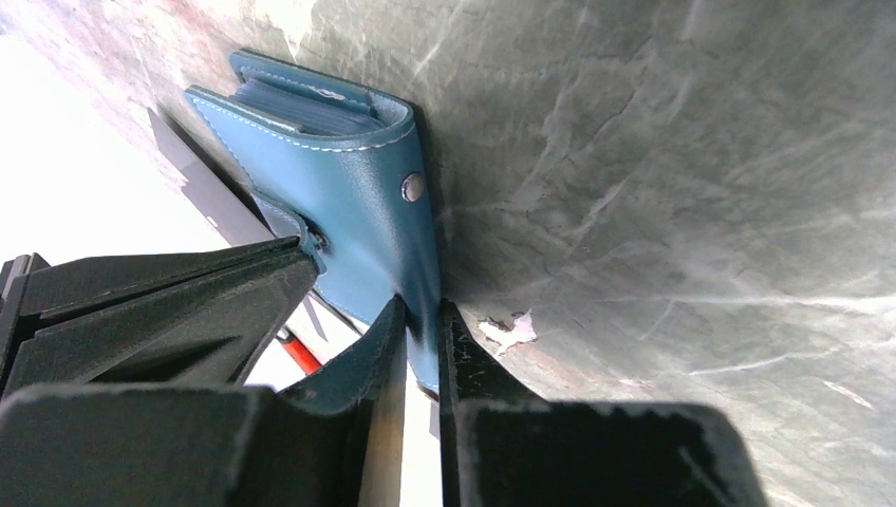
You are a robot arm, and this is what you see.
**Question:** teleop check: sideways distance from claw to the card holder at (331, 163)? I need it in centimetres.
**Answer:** 1.9 centimetres to the left.

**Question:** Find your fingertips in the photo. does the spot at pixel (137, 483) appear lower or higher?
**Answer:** Lower.

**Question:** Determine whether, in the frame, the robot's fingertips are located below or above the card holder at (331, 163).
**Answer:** Below.

